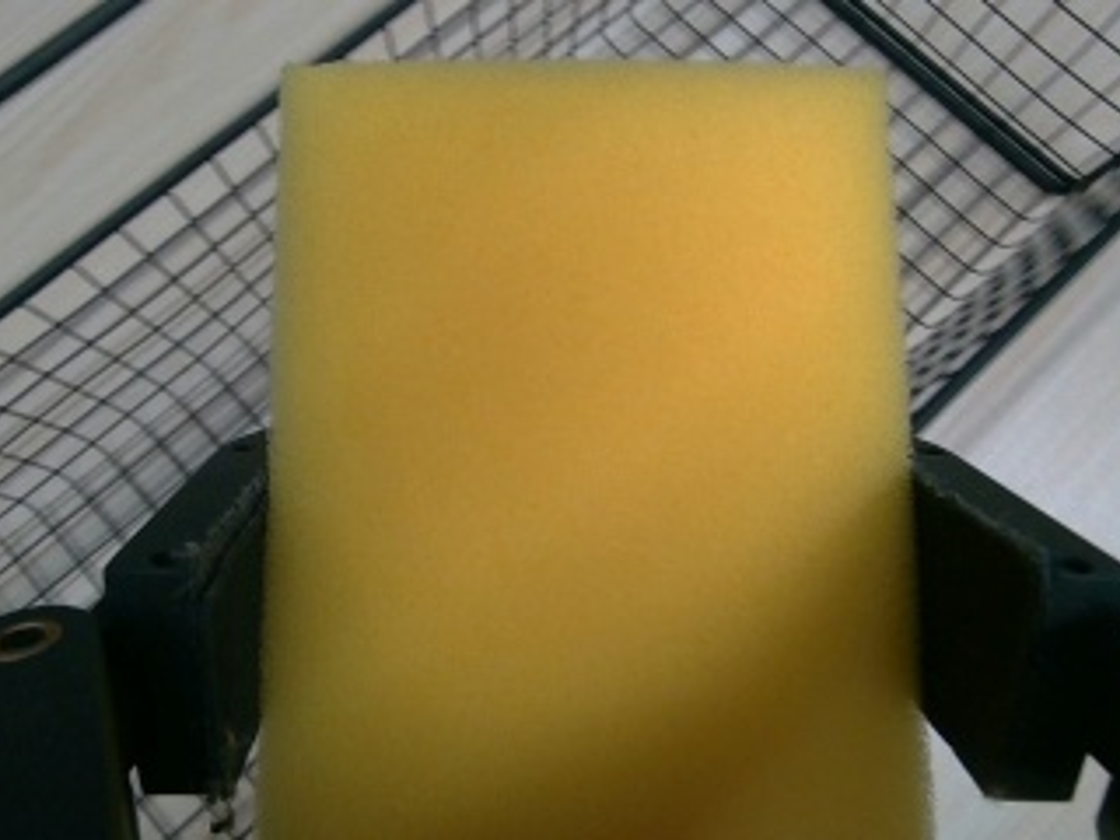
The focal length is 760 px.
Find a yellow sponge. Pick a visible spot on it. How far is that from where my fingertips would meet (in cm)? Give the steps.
Where the fingertips would meet: at (572, 470), depth ≈ 11.4 cm
Yellow sponge: at (589, 456), depth ≈ 7.6 cm
Forward = object depth − fingertip depth = 7.6 − 11.4 = -3.8 cm
Right of the fingertips ≈ -0.1 cm
Down from the fingertips ≈ -0.4 cm
Total distance = √(forward² + right² + down²) = √((-3.8)² + (-0.1)² + (-0.4)²) = 3.8 cm
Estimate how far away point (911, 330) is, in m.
0.23
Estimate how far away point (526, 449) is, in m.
0.08
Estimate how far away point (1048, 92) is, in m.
0.25
